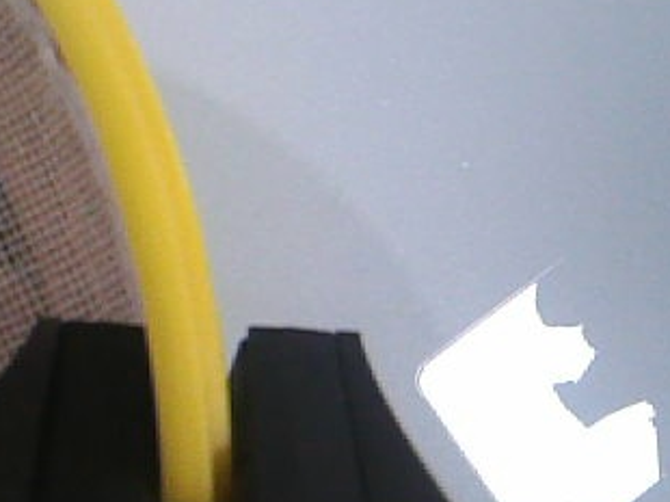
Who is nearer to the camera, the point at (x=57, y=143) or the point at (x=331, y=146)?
The point at (x=57, y=143).
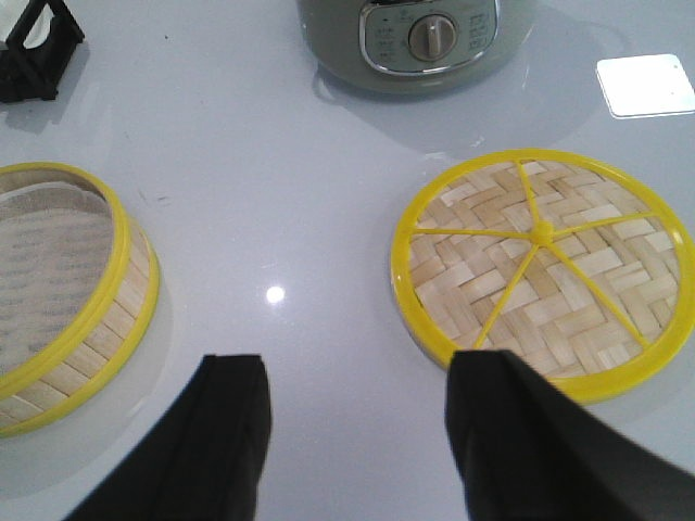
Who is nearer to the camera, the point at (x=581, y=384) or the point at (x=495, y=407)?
The point at (x=495, y=407).
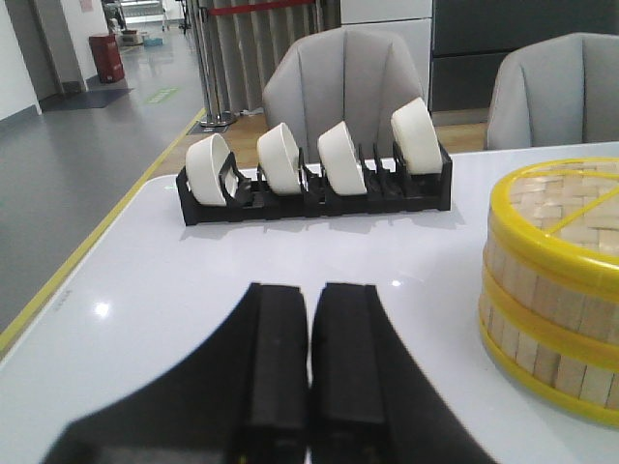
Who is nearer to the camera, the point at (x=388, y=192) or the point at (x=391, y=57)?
The point at (x=388, y=192).
